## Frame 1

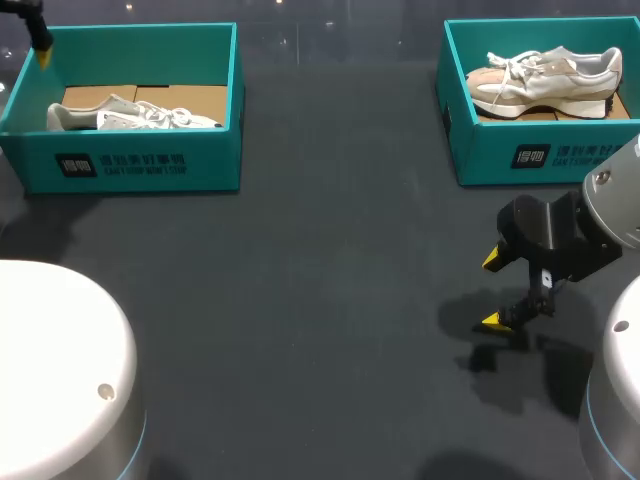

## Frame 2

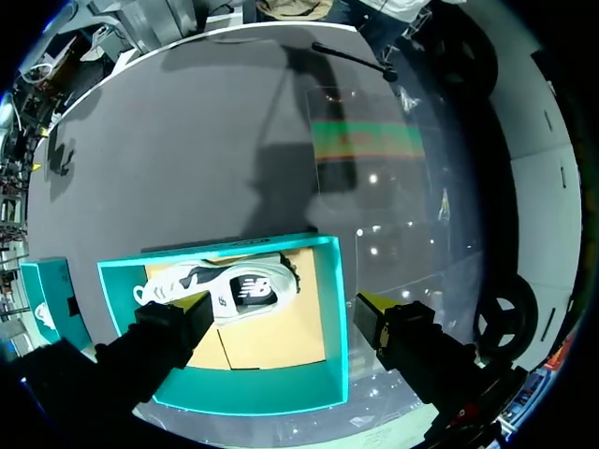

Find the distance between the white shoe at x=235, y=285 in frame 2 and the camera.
approximately 29.7 centimeters
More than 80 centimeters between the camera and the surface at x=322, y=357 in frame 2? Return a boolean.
false
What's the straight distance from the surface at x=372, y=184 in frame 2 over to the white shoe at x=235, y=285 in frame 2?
approximately 32.2 centimeters
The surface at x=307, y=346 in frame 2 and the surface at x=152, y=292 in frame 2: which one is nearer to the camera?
the surface at x=152, y=292 in frame 2
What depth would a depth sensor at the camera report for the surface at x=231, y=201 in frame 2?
approximately 35.5 centimeters
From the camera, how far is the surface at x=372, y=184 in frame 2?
approximately 38.0 centimeters
